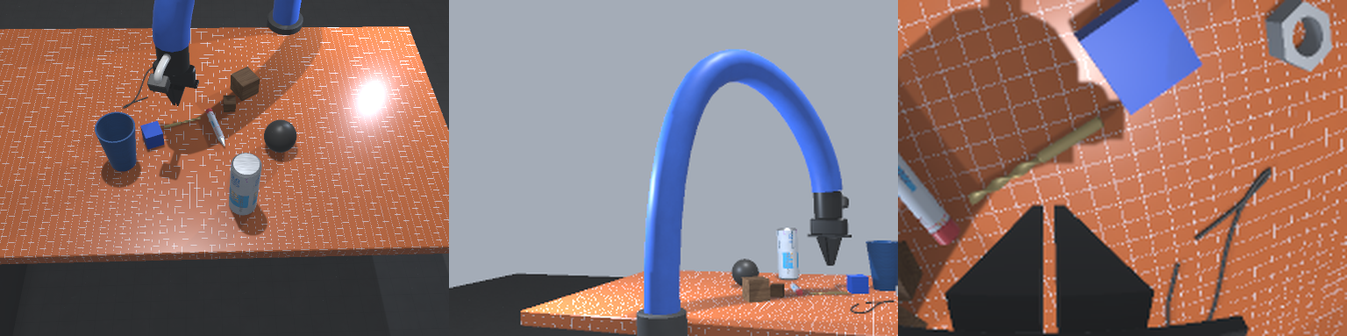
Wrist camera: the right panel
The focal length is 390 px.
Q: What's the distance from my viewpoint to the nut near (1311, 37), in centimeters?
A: Looks like 19.2 cm.
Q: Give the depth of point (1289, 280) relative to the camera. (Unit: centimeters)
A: Somewhere near 27.4 cm.
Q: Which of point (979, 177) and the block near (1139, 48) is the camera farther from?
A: The farther one is point (979, 177).
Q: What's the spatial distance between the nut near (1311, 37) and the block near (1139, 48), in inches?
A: Around 4.3 in.
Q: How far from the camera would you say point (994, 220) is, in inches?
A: Close to 8.2 in.
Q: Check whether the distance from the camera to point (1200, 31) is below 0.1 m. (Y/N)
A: N
